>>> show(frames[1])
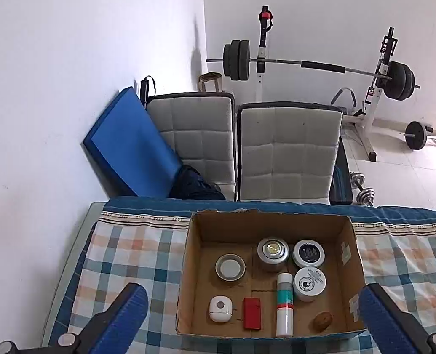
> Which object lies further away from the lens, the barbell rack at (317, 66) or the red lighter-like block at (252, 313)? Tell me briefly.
The barbell rack is the more distant one.
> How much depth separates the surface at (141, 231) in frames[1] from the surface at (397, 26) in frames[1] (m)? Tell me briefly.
Estimated 0.902 m.
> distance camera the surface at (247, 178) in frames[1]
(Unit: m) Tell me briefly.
Looks like 1.023 m.
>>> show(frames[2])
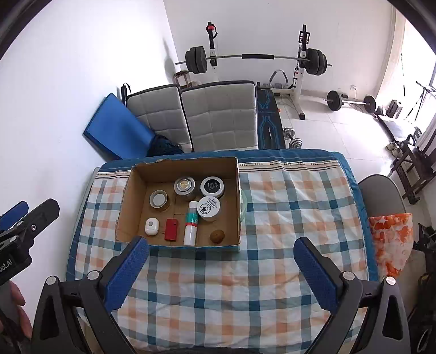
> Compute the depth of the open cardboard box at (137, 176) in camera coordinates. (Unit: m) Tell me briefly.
0.528 m.
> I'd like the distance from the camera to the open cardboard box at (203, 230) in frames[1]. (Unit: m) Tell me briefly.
0.558 m.
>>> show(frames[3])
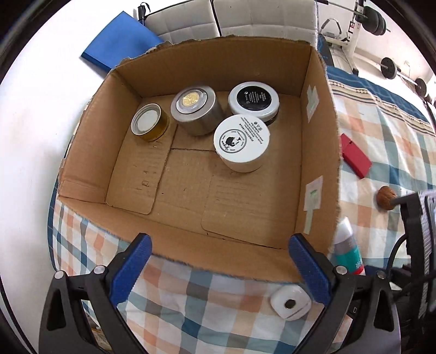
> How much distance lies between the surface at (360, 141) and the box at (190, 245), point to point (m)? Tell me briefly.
Estimated: 0.276 m.
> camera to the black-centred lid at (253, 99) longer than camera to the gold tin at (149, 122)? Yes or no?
no
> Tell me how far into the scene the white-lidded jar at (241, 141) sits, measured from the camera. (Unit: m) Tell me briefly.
I'd estimate 0.184 m.
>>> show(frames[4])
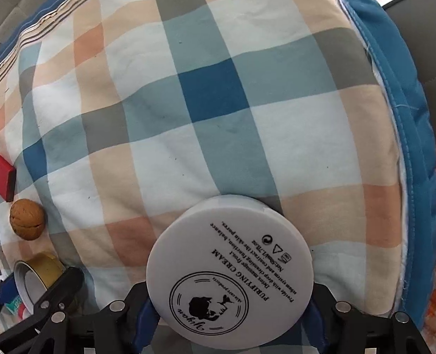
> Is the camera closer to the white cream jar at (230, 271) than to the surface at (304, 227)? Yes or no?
yes
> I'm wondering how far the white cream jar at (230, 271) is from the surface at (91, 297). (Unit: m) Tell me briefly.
approx 0.123 m
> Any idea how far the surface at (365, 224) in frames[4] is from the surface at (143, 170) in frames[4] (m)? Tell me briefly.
About 0.112 m.
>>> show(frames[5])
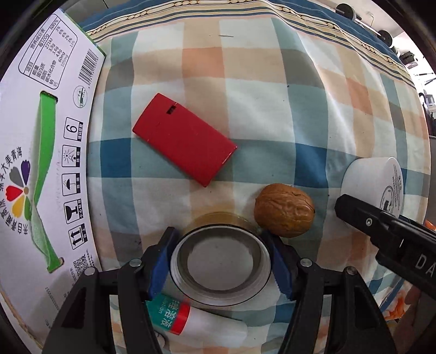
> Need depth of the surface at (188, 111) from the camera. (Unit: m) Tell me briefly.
Close to 0.097 m.
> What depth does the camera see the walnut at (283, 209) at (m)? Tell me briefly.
0.087 m from the camera.
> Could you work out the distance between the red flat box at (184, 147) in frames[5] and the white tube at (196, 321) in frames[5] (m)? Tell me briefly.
About 0.132 m.
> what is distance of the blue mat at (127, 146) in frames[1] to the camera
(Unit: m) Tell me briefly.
It's 0.847 m away.
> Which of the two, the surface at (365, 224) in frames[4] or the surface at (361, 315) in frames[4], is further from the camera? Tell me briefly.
The surface at (365, 224) in frames[4].
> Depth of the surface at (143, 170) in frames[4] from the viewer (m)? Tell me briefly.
I'd say 0.108 m.
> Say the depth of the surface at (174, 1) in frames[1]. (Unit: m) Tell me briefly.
It's about 1.212 m away.
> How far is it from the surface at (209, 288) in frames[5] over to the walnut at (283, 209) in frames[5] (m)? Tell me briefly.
That's roughly 0.069 m.
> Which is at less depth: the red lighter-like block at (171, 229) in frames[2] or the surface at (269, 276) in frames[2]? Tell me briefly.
The surface at (269, 276) in frames[2], by the look of it.
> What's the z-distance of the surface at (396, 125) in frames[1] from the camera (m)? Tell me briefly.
Roughly 2.171 m from the viewpoint.
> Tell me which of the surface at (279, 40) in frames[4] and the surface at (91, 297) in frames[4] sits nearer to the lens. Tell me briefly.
The surface at (279, 40) in frames[4] sits closer.
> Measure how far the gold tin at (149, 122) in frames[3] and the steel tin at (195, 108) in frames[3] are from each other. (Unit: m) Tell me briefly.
Somewhere around 0.092 m.
